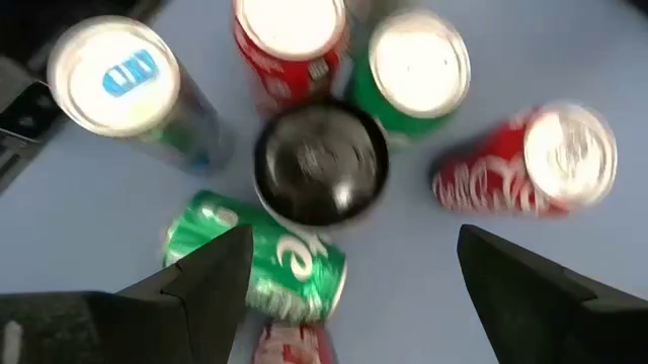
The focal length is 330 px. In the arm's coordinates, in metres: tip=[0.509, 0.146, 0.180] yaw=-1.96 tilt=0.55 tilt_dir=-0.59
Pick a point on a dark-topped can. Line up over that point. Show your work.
Dark-topped can: pixel (321, 167)
Going straight down, the gripper lands at: (320, 241)
Offset right in the image ≈ -0.011 m
Offset up in the image ≈ 0.027 m
Image right, in the arm's axes = (cos(yaw), sin(yaw)) = (cos(-1.96), sin(-1.96)) = (-0.379, -0.925)
Image up, in the arm's axes = (-sin(yaw), cos(yaw)) = (0.925, -0.379)
Move = offset right × image right + offset up × image up = -0.011 × (-0.379, -0.925) + 0.027 × (0.925, -0.379) = (0.029, 0.000) m
New position = tip + move = (0.509, 0.146) + (0.029, 0.000) = (0.538, 0.146) m
Length of the move = √(0.029² + 0.000²) = 0.029 m
Lined up before moving (within 0.02 m)? 0.029 ≥ 0.02, so no
